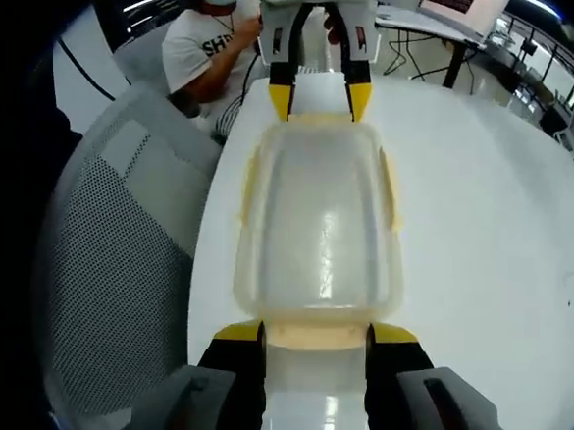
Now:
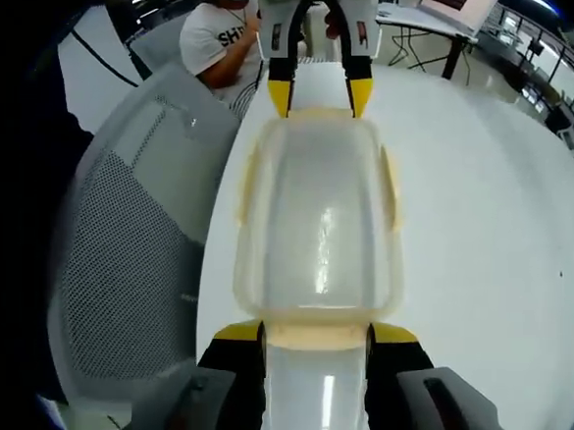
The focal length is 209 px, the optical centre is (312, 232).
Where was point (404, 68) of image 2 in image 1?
[401, 78]
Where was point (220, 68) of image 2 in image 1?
[206, 79]
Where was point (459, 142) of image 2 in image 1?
[470, 164]
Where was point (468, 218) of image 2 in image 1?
[481, 259]
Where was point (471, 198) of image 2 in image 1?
[484, 234]
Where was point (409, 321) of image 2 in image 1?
hidden
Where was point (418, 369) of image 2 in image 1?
on the gripper
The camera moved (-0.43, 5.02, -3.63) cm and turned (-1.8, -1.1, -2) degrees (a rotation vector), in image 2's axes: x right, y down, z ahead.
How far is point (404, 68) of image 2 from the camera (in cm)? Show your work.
In image 1: (401, 78)
Lens distortion: too large to triangulate
Estimated depth: about 35.5 cm
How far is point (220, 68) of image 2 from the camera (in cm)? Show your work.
In image 1: (206, 79)
Lens distortion: too large to triangulate
Estimated depth: about 47.8 cm
